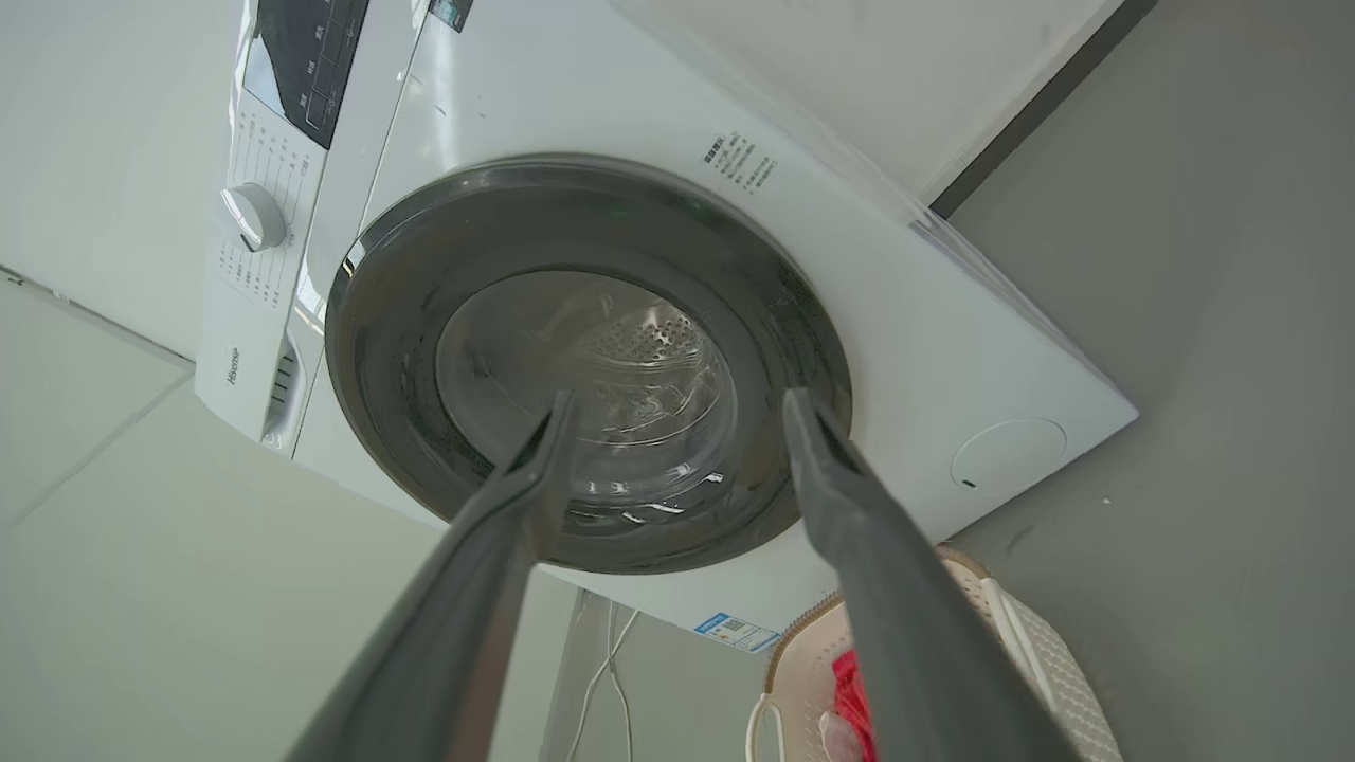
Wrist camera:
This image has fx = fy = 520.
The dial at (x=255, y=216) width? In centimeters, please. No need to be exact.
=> 5cm
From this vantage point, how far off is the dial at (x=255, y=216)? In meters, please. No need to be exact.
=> 0.43m
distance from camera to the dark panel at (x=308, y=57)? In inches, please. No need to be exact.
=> 14in
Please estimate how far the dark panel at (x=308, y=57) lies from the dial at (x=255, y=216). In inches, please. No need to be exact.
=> 6in
